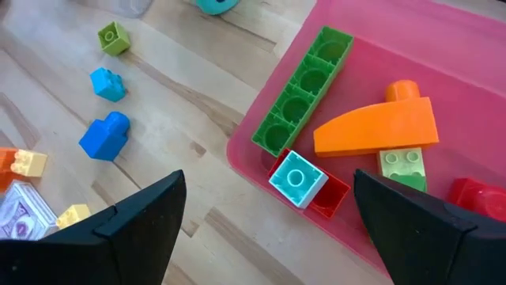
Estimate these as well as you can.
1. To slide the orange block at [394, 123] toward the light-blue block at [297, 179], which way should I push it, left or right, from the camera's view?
Left
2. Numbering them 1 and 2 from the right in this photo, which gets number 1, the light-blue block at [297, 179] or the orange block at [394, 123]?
The orange block
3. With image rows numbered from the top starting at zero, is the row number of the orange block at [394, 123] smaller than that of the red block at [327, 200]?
Yes
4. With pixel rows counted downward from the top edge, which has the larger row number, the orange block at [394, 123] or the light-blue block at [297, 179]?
The light-blue block
